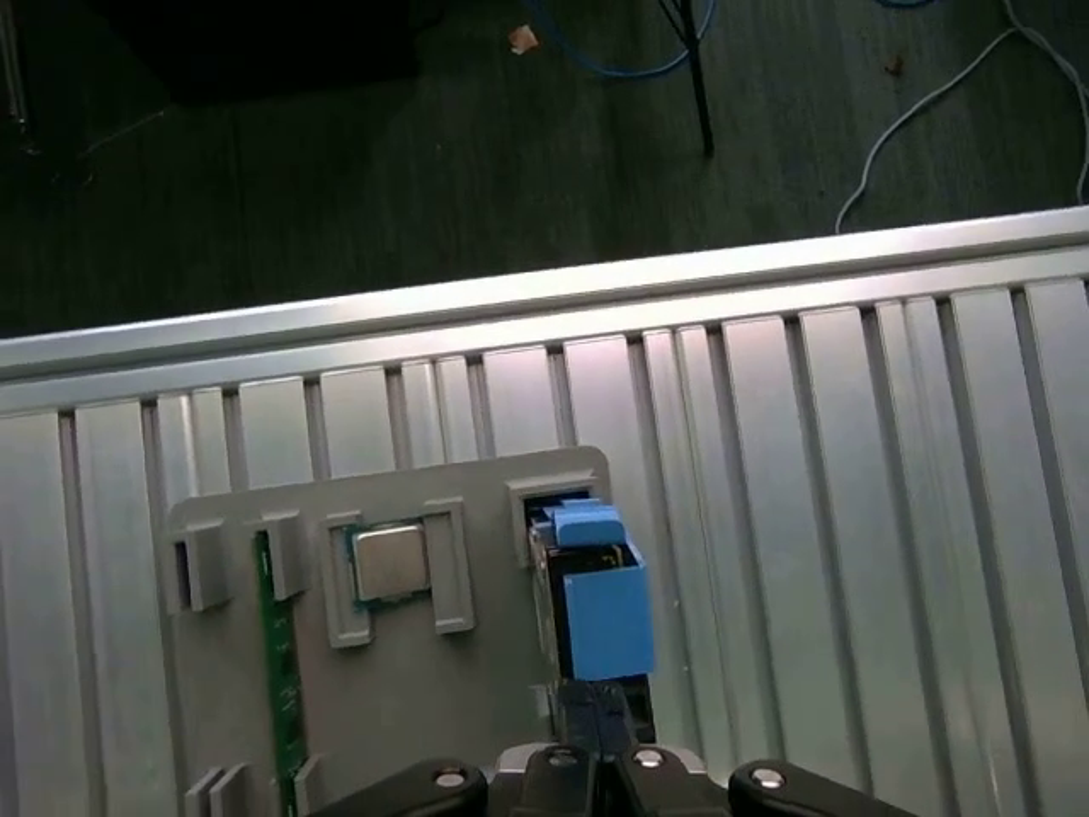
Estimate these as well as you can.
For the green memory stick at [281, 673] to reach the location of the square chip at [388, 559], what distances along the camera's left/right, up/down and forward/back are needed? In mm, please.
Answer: right: 44 mm; up: 47 mm; forward: 12 mm
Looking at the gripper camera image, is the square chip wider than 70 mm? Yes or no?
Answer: no
